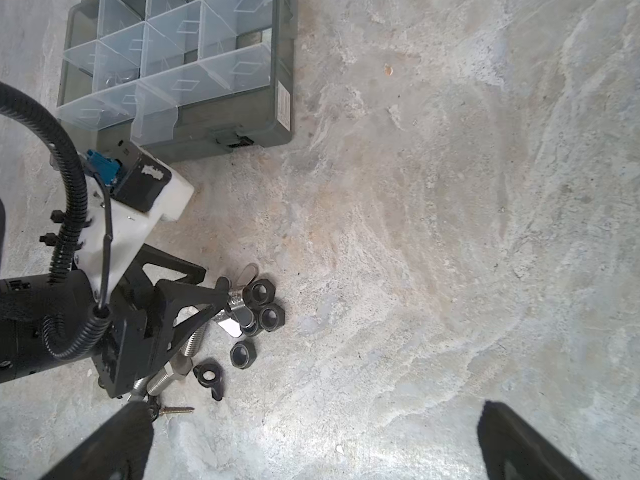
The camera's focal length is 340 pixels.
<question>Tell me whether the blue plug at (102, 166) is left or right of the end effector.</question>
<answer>Left</answer>
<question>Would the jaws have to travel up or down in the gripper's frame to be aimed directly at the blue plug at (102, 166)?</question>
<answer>Up</answer>
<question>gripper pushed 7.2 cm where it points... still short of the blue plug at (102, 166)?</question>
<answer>Yes</answer>
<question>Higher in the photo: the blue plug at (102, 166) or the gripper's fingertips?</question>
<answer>The blue plug at (102, 166)</answer>
